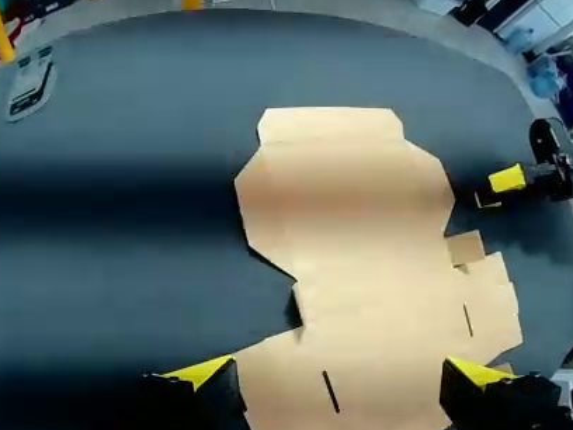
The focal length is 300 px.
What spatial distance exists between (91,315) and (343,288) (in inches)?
9.16

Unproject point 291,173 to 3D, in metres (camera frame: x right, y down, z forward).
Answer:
(0.004, -0.041, 0.291)

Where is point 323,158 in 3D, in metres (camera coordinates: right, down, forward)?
(0.037, -0.060, 0.306)

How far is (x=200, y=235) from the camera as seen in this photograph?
9.95 inches

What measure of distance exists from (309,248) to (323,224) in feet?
0.092

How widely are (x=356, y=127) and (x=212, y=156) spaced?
0.544 feet

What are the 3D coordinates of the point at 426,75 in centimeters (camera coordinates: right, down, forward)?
(22.1, -24.6, 42.3)

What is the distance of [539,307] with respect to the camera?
0.331 meters

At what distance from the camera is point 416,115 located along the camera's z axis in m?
0.375

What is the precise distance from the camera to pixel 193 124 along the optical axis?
0.287m

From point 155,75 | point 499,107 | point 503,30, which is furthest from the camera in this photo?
point 503,30

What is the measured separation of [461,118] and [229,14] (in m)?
0.396

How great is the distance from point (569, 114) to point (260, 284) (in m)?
4.587

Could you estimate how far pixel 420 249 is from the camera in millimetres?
300

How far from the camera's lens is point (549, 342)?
317mm

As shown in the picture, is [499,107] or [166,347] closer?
[166,347]

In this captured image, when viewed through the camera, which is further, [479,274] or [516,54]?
[516,54]

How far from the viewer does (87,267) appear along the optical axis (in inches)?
8.61

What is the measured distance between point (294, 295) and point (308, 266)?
0.030m

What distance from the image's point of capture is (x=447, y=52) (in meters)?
0.483

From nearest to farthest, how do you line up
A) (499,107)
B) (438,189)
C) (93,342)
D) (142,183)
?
(93,342)
(142,183)
(438,189)
(499,107)

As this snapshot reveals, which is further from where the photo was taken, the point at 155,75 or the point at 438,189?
the point at 438,189

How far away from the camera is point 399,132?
1.143 feet
